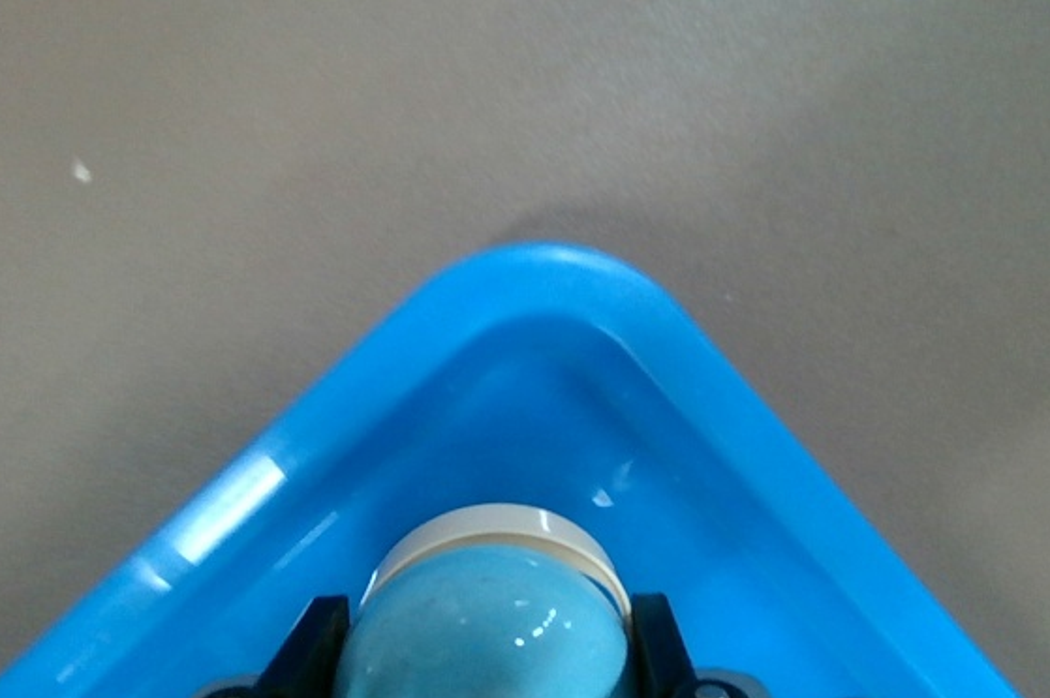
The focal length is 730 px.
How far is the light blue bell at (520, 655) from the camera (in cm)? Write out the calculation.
Real size ≈ 5.2 cm
Edges: (342, 655), (630, 655)
Size in pixels = 630 - 342 = 288 px
Distance from the camera = focal length · real size / size in pixels = 730 · 5.2 / 288 = 13.2 cm
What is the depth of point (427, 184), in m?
0.169
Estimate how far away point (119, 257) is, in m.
0.169
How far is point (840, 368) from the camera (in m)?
0.178
